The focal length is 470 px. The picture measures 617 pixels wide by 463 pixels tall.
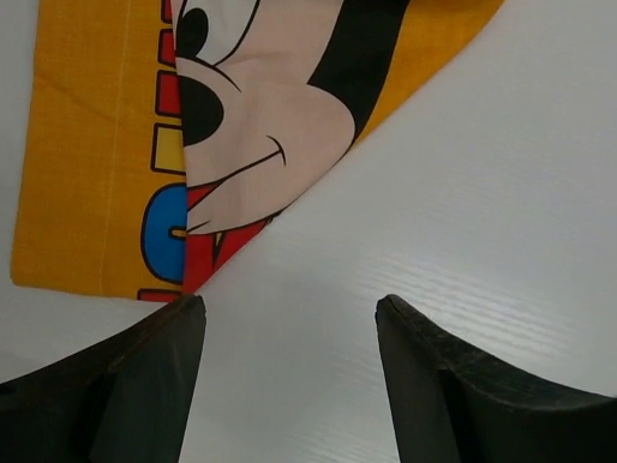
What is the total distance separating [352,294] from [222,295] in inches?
2.96

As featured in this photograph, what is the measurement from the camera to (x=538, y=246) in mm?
294

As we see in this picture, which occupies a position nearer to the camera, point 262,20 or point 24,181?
point 24,181

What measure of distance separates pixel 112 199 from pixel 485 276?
8.83 inches

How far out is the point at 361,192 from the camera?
0.280 m

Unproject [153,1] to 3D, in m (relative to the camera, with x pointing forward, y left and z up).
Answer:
(0.268, 0.088, 0.129)

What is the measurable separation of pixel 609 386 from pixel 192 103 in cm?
31.2

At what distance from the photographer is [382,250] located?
0.918 feet

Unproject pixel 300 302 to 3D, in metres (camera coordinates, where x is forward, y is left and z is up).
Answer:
(0.271, 0.005, -0.042)

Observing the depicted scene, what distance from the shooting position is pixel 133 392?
9.1cm

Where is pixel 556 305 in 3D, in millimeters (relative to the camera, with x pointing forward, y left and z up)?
(294, -157, -47)

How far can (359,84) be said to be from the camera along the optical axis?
0.279 metres

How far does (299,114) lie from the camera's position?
0.276 meters

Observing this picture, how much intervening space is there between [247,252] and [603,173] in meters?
0.233

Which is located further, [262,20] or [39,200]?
[262,20]

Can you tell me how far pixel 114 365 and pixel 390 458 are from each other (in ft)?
0.762

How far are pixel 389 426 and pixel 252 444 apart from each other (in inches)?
3.20

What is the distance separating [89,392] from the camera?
7.5cm

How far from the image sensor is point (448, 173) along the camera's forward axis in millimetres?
289

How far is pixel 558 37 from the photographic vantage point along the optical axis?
1.003 ft

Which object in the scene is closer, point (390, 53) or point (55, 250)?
point (55, 250)
